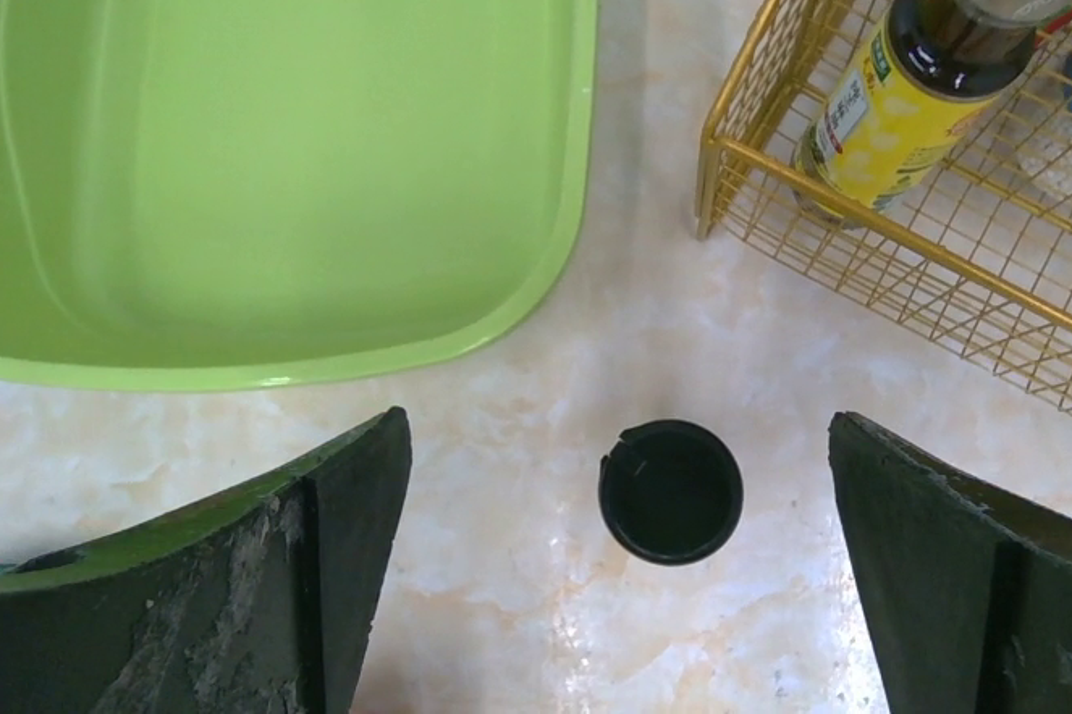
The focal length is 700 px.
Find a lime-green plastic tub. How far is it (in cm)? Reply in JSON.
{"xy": [272, 120], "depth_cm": 33.7}
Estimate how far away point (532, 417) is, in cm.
30.8
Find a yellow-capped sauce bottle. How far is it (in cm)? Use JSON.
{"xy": [938, 60], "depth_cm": 16.8}
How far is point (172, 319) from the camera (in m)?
0.322
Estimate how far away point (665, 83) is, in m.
0.331
